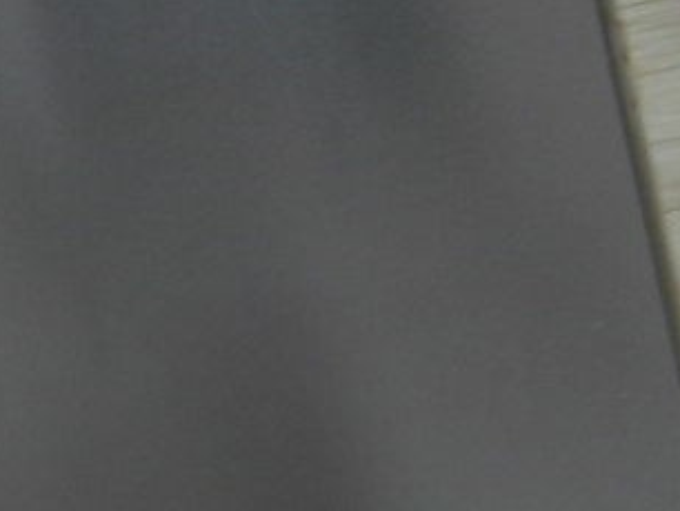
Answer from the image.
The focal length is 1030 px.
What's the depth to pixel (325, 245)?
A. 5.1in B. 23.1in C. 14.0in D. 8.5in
C
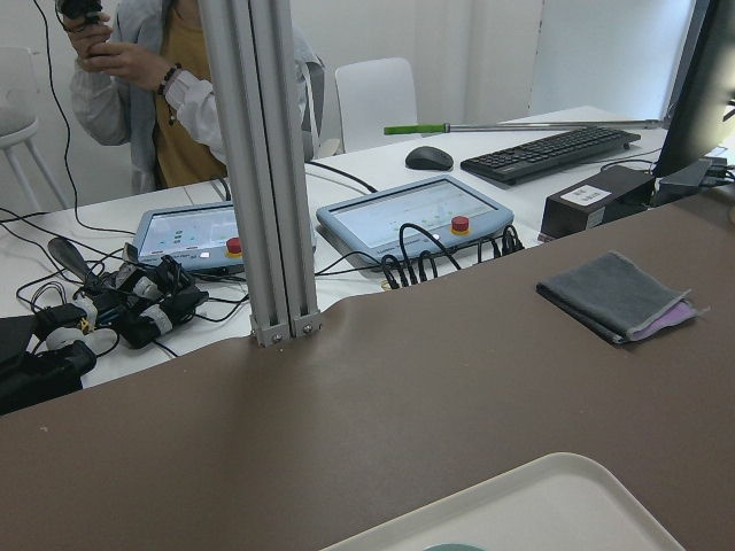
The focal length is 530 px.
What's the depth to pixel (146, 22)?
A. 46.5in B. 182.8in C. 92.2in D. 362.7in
A
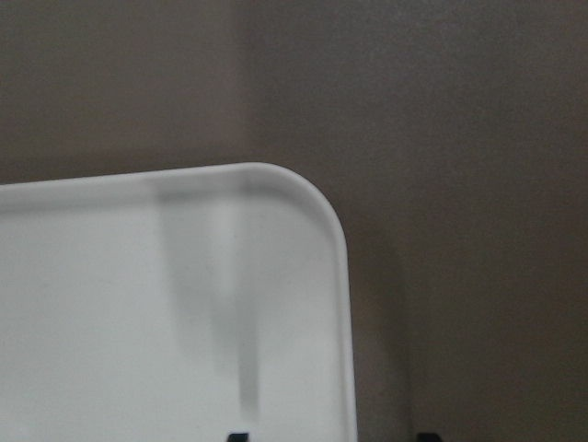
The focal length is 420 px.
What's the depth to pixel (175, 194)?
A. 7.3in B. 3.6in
A
